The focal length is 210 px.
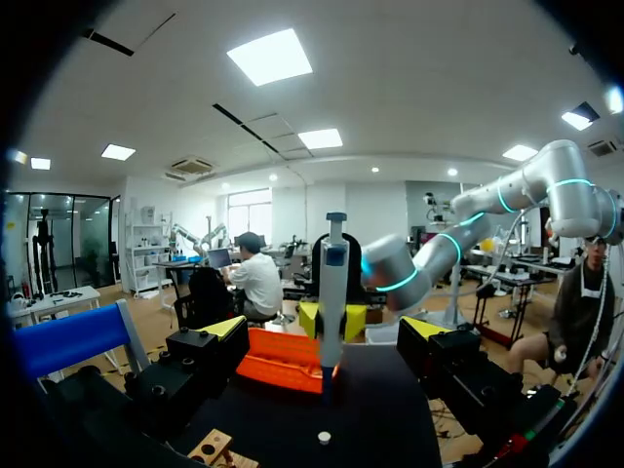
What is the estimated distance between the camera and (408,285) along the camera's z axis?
0.403 metres

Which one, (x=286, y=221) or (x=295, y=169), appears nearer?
(x=295, y=169)

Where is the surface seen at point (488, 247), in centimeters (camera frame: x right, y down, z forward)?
(338.3, 6.8, 319.3)

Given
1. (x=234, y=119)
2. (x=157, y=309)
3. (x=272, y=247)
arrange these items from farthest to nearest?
(x=272, y=247) > (x=157, y=309) > (x=234, y=119)

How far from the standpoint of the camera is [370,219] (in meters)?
5.152

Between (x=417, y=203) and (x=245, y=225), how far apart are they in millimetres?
4788

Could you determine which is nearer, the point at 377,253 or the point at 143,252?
the point at 377,253

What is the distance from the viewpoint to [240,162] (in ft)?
12.129

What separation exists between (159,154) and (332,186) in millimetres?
4110

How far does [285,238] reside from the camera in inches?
216.18

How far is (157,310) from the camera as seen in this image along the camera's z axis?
2409 mm

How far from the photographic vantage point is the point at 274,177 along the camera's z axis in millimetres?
4627

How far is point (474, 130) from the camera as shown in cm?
202.2

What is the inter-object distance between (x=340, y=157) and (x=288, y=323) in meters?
2.943

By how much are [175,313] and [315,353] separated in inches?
118.97

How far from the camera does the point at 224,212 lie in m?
5.682

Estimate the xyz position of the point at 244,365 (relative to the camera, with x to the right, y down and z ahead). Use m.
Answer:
(-0.198, 0.309, 0.436)

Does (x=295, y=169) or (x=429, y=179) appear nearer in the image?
(x=295, y=169)

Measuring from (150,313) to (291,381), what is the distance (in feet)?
10.698

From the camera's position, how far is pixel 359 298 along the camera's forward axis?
26.2cm

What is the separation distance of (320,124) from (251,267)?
207.7 centimetres

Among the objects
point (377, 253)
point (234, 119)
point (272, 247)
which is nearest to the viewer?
point (377, 253)

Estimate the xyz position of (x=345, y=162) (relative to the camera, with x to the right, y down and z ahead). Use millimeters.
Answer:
(457, -1568, 3755)
